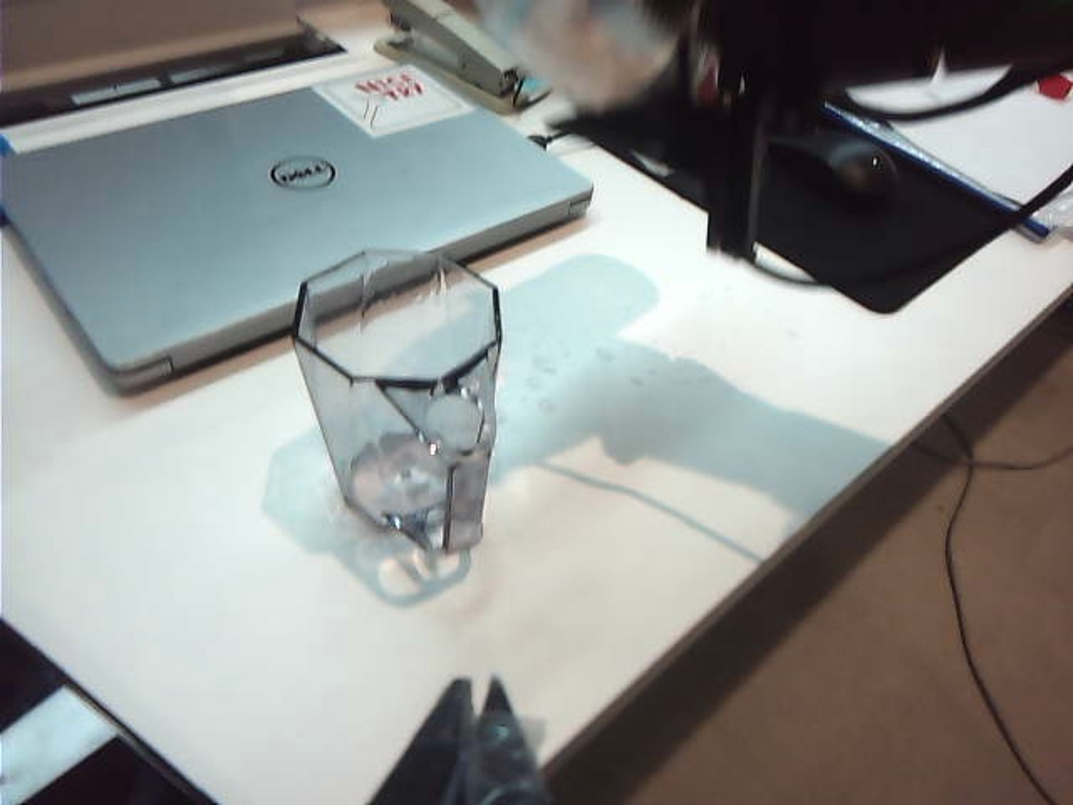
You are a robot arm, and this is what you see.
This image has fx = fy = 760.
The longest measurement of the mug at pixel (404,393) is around 5 inches.
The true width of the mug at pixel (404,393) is 3 inches.
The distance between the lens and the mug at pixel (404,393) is 10 inches.
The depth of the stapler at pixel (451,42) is 25 inches.
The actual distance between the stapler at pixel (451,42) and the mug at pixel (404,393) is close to 19 inches.
